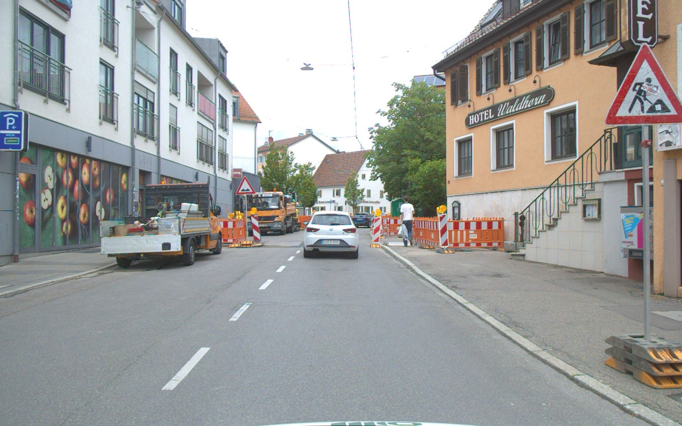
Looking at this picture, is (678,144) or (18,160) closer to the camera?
(678,144)

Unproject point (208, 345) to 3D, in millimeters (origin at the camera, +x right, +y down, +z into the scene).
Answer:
(-1561, 1461, 6474)

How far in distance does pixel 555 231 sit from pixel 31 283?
41.7ft

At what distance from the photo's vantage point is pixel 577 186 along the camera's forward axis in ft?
54.6

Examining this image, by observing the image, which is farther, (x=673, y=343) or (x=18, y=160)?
(x=18, y=160)

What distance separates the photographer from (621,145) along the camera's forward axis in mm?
12494

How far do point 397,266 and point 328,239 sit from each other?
2384mm

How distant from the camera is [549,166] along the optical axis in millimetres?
17920

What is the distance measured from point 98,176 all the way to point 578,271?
16.8m

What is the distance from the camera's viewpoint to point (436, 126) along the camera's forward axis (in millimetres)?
35042

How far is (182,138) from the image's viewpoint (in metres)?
31.5

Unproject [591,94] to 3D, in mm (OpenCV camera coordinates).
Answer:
(6909, -3086, 16203)

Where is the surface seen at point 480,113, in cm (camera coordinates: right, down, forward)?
(504, -346, 2162)

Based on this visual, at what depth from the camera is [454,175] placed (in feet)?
77.8

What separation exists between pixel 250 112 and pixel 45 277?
48.3 meters

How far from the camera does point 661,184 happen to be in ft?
33.6

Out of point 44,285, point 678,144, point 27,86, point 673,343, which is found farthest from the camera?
point 27,86

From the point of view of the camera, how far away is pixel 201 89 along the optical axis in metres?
38.7

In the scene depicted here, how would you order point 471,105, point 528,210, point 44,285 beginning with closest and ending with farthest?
point 44,285
point 528,210
point 471,105

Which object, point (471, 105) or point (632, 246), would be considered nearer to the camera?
point (632, 246)

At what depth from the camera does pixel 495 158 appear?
68.7 ft

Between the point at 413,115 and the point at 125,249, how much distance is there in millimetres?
23550

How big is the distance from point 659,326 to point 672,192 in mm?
3521
